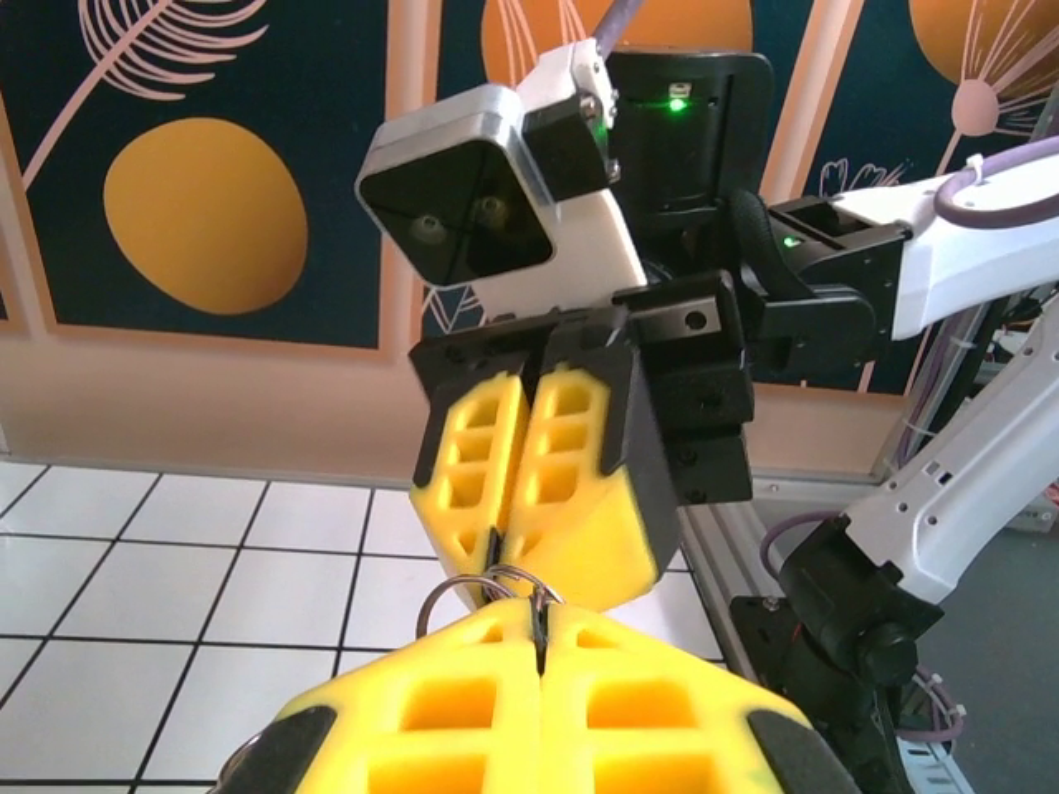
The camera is 41.1 cm above the tabletop.
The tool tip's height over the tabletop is 33.6 cm.
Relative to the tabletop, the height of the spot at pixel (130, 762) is 0.0 cm.
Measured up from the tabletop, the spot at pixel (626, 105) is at 39.4 cm.
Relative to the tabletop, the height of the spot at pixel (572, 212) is 37.0 cm.
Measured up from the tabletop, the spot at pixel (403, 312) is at 15.2 cm.
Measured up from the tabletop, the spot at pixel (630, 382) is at 34.0 cm.
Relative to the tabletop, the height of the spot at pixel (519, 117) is 39.3 cm.
